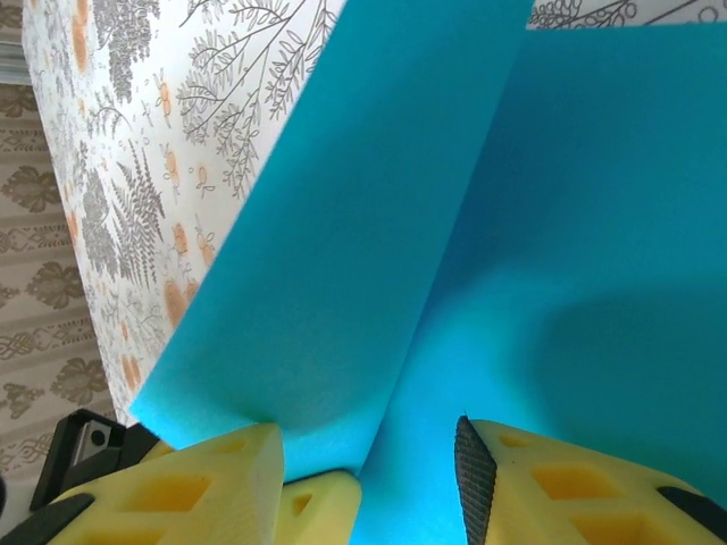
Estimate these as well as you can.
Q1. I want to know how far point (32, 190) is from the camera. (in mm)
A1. The depth is 627 millimeters.

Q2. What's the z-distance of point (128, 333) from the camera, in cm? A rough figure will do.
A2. It's roughly 42 centimeters from the lens.

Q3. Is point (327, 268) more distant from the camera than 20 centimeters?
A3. Nope

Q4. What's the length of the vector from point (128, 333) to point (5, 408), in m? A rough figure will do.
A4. I get 0.31 meters.

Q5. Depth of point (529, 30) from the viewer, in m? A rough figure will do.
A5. Point (529, 30) sits about 0.09 meters away.

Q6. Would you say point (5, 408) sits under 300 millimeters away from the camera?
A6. Nope

